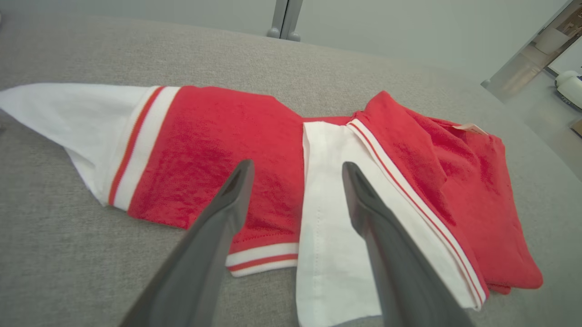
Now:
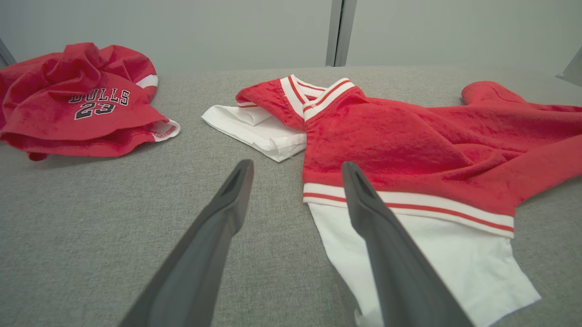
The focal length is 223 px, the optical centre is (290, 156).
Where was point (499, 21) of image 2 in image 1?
[450, 18]
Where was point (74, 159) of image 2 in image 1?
out of view
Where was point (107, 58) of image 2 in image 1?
out of view
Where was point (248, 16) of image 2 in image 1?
out of view
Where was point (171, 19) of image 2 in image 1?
out of view
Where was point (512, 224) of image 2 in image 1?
hidden
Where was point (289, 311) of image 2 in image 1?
out of view
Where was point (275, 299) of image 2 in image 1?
out of view
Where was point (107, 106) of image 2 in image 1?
out of view
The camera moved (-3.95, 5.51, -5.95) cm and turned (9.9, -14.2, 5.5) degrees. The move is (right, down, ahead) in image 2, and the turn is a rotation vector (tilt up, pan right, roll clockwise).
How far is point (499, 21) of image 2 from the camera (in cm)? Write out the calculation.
Match in image 1: (450, 18)
Lens distortion: too large to triangulate
Estimated depth ≈ 73.4 cm
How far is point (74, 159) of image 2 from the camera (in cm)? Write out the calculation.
Match in image 1: out of view, so can't triangulate
Estimated depth ≈ 21.6 cm
